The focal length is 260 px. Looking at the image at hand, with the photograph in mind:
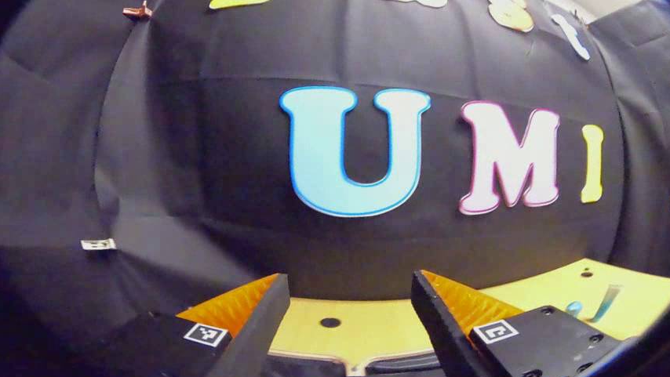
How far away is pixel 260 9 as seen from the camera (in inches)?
18.52

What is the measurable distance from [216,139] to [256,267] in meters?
0.355

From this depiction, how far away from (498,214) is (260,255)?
0.588m

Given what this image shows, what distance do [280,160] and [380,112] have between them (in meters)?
0.236

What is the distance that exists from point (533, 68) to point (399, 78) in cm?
46.7

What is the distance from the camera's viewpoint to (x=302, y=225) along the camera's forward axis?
1.788 ft

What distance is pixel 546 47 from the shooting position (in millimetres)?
501

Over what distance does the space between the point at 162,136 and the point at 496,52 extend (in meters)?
0.913

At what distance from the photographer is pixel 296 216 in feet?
1.772

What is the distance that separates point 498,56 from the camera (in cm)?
50.4

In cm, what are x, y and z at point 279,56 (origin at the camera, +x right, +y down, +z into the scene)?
(-13.0, -32.8, 48.4)

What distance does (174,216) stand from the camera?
511mm

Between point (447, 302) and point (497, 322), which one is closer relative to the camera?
point (497, 322)

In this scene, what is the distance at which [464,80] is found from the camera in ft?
1.658

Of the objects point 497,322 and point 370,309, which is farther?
point 370,309

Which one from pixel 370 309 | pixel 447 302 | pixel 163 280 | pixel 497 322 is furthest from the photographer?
pixel 370 309

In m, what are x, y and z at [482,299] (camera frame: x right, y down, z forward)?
(0.069, 0.064, 0.097)

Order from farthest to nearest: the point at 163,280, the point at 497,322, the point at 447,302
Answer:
the point at 163,280 > the point at 447,302 > the point at 497,322

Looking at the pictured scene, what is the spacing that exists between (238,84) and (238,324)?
1.776ft

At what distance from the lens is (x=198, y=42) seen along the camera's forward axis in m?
0.469

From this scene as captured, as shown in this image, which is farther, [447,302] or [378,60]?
[378,60]

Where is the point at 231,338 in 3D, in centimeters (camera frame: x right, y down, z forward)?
(-4.0, 6.5, 7.3)

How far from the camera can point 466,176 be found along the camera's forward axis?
0.520 meters
